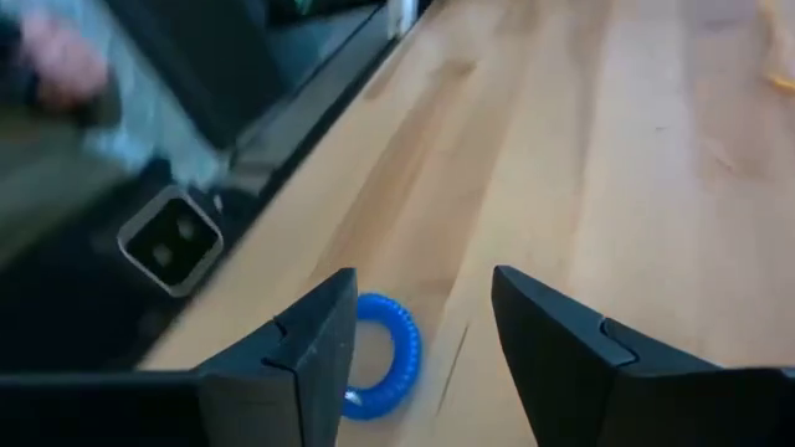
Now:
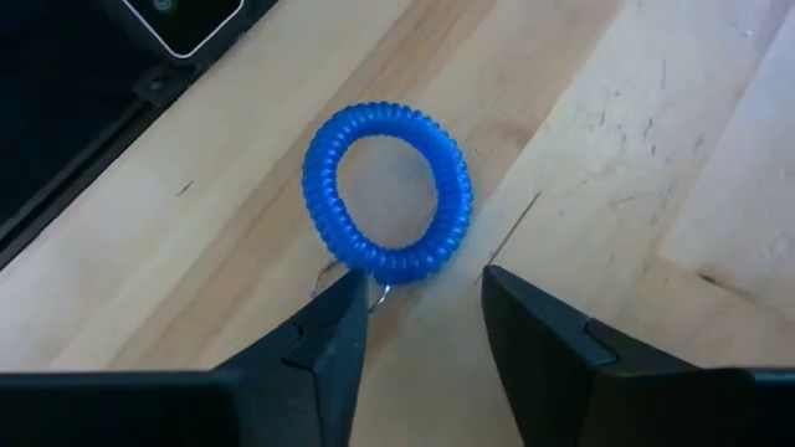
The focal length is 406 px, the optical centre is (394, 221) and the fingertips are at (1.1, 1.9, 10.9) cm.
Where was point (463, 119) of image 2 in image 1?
[401, 288]
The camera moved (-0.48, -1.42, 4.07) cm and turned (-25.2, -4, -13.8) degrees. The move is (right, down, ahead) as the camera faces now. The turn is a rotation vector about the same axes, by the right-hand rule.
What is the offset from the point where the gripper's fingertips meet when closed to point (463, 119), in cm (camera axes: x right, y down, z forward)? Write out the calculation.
In image 1: (401, 288)
Lens distortion: small
Without the rotation = (401, 288) rotated by (25.2, 4, 13.8) degrees = (436, 111)
Disparity in x = 436 - 463 = -27 px
Pixels from centre = 436 - 394 = 42 px
Depth = (focal length * move right - pixels from centre * move ahead) / disparity = (406 * (-0.48) - 42 * 4.07) / (-27) = (-194.88 - 170.94) / (-27) = -365.82 / (-27) = 13.5 cm
Right of the camera = (x - centre x) * depth / focal length = (463 - 394) * 13.5 / 406 = 2.3 cm
Down from the camera = (y - centre y) * depth / focal length = (119 - 221) * 13.5 / 406 = -3.4 cm
From the fingertips = (right, down, depth) - fingertips = (2.3, -3.4, 13.5) - (1.1, 1.9, 10.9) = (1.2, -5.3, 2.6) cm
Would closing now pinch that exact spot? no
